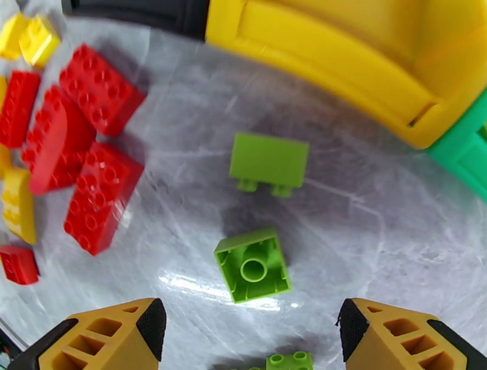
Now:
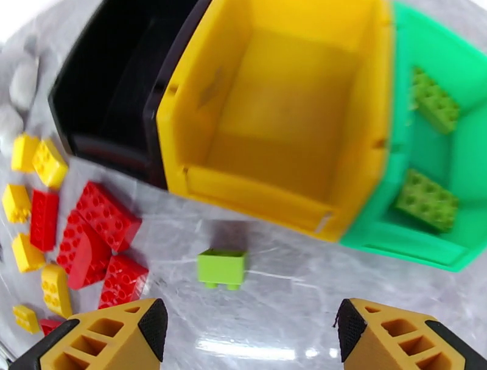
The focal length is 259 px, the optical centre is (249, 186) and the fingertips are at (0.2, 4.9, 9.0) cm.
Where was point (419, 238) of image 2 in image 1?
out of view
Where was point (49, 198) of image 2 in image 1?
[28, 77]
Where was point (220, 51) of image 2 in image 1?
out of view
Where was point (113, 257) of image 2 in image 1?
[96, 144]
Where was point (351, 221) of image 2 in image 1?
[457, 117]
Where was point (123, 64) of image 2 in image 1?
out of view
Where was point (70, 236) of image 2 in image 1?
[43, 119]
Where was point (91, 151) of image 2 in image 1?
[96, 2]
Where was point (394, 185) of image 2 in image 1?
out of view
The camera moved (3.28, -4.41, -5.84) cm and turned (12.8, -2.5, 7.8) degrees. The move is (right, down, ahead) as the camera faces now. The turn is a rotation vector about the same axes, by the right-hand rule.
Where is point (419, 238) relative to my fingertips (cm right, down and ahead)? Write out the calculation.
Same point in image 1: out of view, so can't triangulate
Estimated depth ≈ 13.9 cm
Right of the camera ≈ 11.2 cm
Down from the camera ≈ 3.4 cm
From the fingertips = (right, down, depth) − fingertips = (11.2, 3.4, 13.9) − (0.2, 4.9, 9.0) = (11.0, -1.5, 4.9) cm
Would closing now pinch that exact spot? no
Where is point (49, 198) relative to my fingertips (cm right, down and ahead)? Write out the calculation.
Same point in image 1: (28, 77)
Lens distortion: too large to triangulate
Estimated depth ≈ 20.3 cm
Right of the camera ≈ -20.8 cm
Down from the camera ≈ 1.2 cm
From the fingertips = (right, down, depth) − fingertips = (-20.8, 1.2, 20.3) − (0.2, 4.9, 9.0) = (-21.0, -3.7, 11.3) cm
Would closing now pinch that exact spot? no
